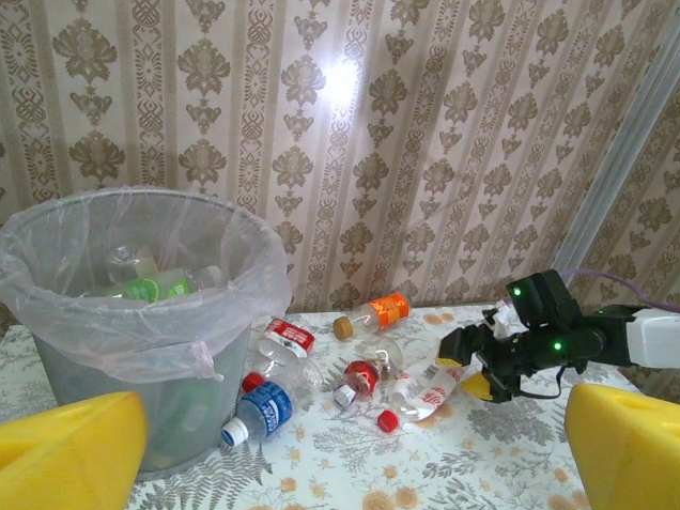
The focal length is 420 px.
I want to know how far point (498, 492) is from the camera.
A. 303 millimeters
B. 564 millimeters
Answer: B
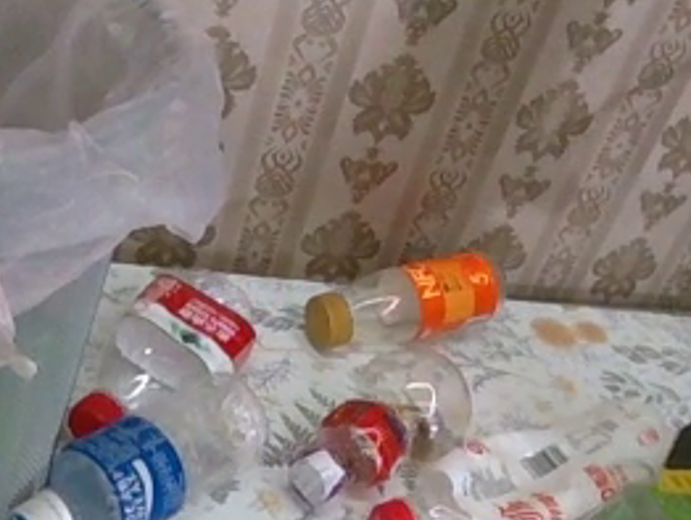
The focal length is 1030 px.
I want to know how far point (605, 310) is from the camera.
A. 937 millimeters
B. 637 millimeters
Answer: A
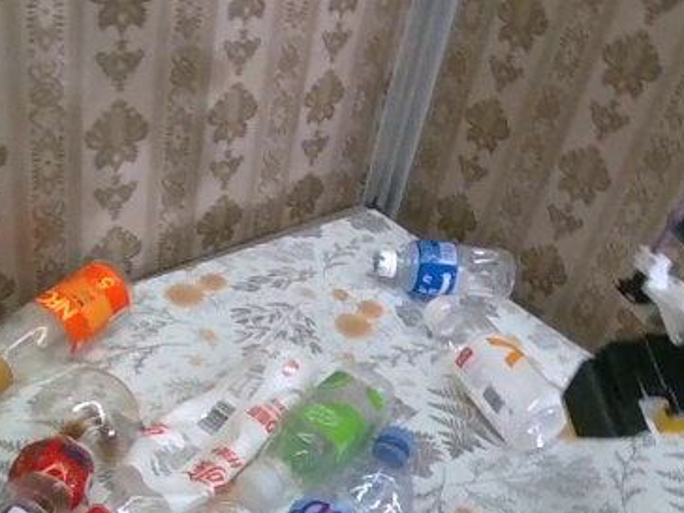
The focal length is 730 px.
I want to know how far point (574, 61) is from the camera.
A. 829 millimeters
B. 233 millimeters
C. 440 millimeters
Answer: A
